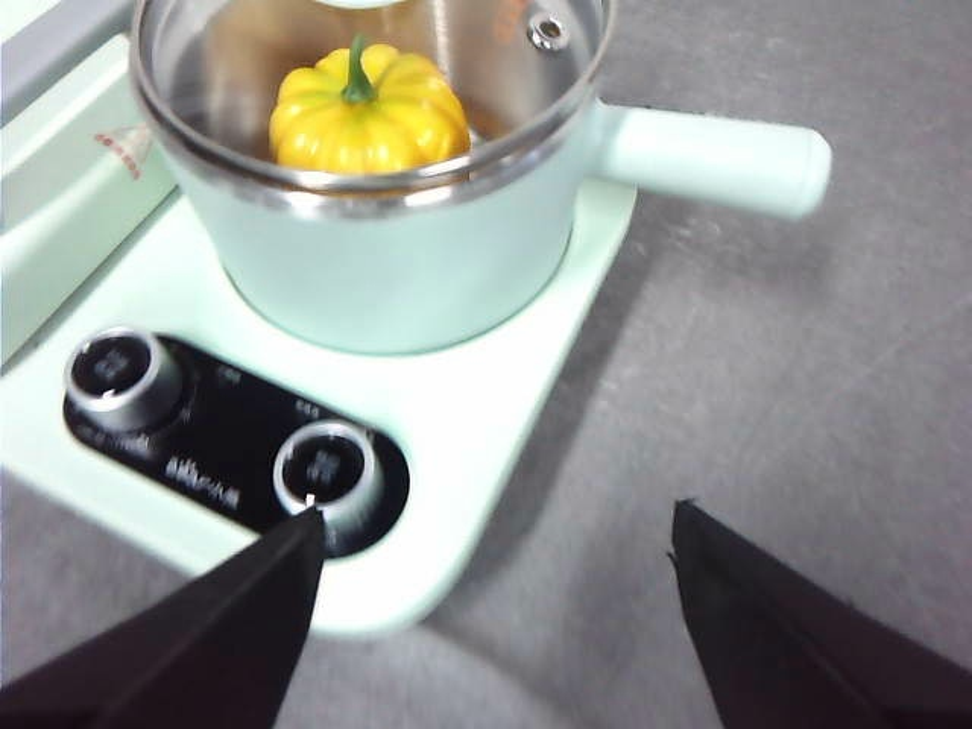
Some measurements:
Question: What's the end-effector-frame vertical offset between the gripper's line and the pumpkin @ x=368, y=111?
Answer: up by 6.7 cm

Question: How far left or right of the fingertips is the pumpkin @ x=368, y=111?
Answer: left by 5.0 cm

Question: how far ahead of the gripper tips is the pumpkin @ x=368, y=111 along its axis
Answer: 17.5 cm

